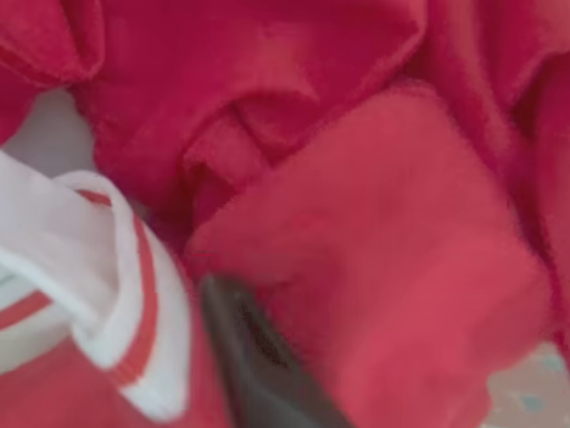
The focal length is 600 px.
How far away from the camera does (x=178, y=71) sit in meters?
0.110

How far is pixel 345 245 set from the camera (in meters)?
0.108

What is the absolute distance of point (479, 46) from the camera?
4.38 inches

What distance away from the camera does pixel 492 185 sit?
0.361 ft

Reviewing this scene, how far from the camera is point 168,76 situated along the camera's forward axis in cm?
11.1

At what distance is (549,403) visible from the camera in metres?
0.172

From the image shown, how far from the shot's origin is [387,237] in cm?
10.8

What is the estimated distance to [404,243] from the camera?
0.353 ft
